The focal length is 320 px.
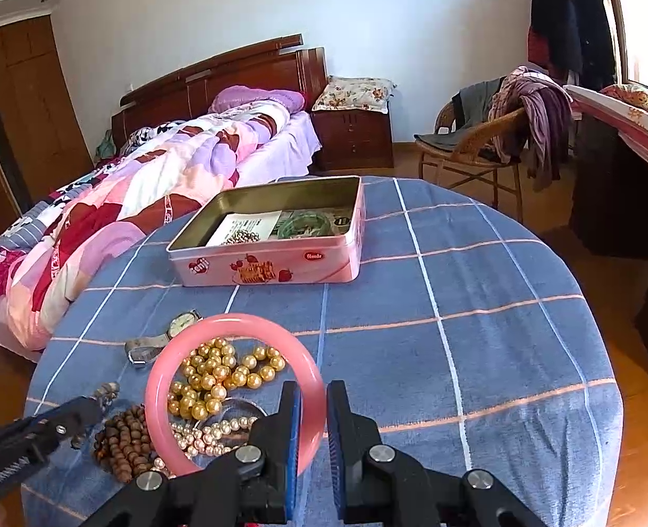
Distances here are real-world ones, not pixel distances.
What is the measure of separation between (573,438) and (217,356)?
25.1 cm

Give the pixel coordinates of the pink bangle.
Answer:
[175, 358]

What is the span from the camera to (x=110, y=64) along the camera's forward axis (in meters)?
2.200

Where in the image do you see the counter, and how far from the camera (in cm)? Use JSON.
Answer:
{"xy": [490, 314], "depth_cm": 22.5}

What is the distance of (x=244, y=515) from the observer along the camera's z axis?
0.055 meters

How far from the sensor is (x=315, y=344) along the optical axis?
0.237 m

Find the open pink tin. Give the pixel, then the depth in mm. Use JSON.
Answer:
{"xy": [270, 255], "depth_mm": 290}

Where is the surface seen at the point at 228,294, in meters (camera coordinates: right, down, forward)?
(-0.094, 0.029, 0.307)

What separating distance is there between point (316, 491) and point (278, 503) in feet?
0.364

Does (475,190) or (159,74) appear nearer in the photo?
(475,190)

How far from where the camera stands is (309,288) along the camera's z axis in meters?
0.296

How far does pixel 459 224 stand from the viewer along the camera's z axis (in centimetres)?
33.6

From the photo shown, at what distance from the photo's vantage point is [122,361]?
24.8 centimetres

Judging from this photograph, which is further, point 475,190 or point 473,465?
point 475,190

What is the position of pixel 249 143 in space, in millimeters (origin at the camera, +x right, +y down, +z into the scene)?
(-307, -514, 1279)

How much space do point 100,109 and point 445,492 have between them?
3783 mm

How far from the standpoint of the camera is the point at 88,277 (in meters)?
0.594

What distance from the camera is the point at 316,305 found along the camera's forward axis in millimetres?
274

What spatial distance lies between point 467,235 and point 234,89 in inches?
87.49
